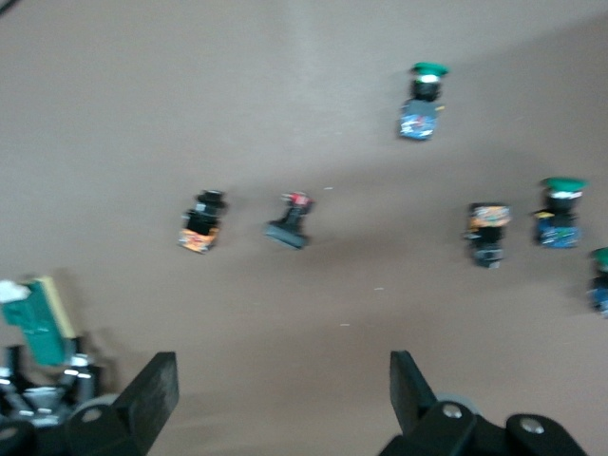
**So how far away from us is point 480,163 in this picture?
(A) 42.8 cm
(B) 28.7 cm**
A

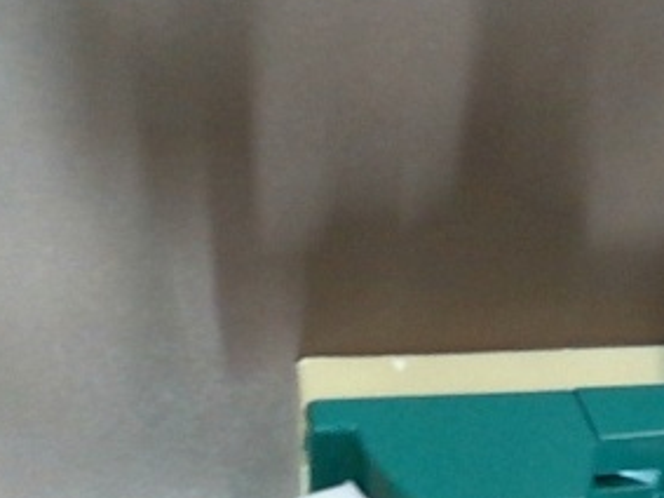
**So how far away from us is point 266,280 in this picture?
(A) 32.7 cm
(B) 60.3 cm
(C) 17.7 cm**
C

